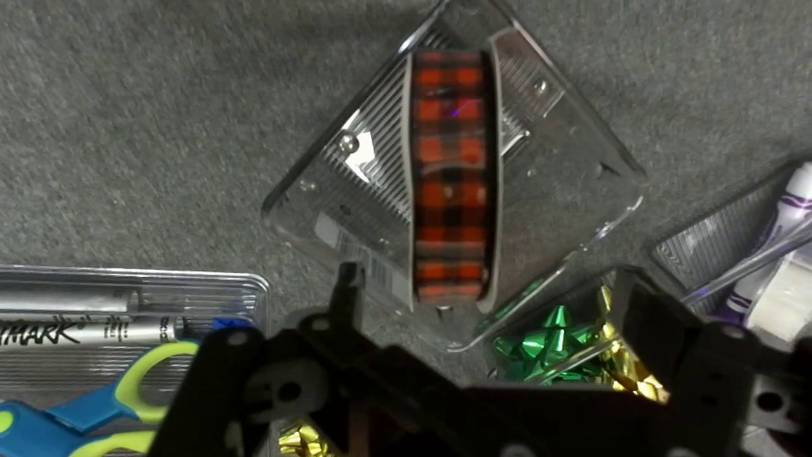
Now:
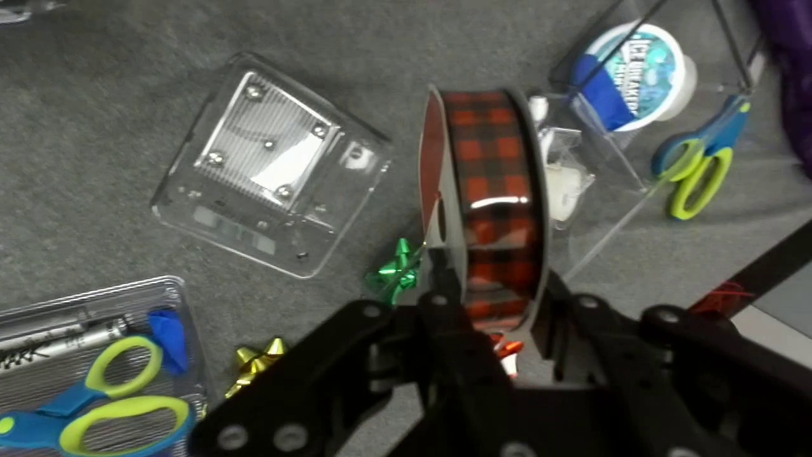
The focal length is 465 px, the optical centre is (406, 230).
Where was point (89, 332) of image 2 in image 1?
[137, 324]
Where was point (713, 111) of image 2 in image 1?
out of view
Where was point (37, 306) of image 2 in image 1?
[81, 272]
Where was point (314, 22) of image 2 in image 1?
out of view
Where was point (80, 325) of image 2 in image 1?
[128, 312]
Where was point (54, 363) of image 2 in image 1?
[84, 351]
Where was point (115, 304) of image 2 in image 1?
[178, 295]
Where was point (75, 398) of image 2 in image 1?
[97, 410]
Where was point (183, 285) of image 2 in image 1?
[267, 291]
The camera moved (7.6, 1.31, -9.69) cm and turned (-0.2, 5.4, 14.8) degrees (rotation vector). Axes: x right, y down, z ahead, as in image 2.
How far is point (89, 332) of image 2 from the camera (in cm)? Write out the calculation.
Match in image 1: (137, 324)
Lens distortion: small
Corrected for the turn = (137, 324) rotated by (0.2, -5.4, -14.8) degrees = (111, 403)
Disparity in y = 403 - 332 = 71 px
Pixels from centre = 403 - 230 = 173 px
Depth = (focal length · move down - pixels from centre · move ahead) / disparity = (465 · 1.31 - 173 · (-9.69)) / 71 = (609.15 - (-1676.37)) / 71 = 2285.52 / 71 = 32.2 cm
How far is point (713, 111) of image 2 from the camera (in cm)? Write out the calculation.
Match in image 1: out of view, so can't triangulate
Estimated depth ≈ 42.2 cm
